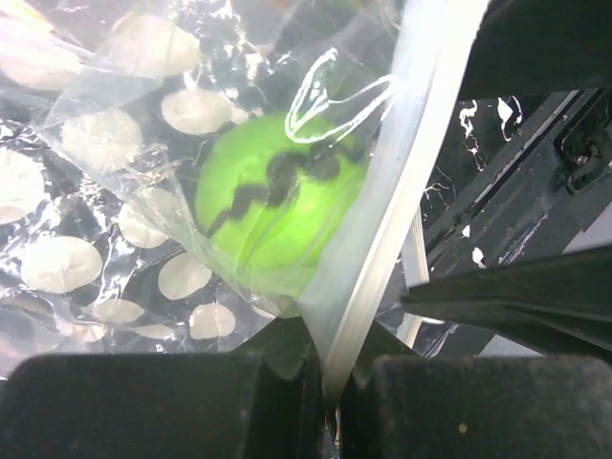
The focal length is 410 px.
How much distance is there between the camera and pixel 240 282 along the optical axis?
26.8cm

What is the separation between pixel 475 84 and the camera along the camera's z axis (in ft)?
0.513

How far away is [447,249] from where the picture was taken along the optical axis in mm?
363

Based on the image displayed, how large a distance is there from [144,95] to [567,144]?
1.220ft

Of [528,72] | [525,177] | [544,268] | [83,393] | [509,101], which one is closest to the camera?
[83,393]

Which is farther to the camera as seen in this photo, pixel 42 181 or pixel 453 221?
pixel 453 221

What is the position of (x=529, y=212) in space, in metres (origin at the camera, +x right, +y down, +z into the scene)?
(0.218, -0.016, 0.388)

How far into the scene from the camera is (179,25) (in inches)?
10.19

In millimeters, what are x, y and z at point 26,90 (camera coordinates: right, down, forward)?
(-153, -76, 237)

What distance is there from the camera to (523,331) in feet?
0.377

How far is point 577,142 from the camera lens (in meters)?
0.385

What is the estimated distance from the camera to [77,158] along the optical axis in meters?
0.248

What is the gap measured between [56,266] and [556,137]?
1.387 ft

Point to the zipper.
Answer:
(395, 187)

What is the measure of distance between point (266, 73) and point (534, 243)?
306 mm

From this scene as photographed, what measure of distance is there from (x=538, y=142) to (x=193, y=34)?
12.26 inches

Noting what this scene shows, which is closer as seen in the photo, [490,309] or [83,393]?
[83,393]

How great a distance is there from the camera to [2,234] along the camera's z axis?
0.246m
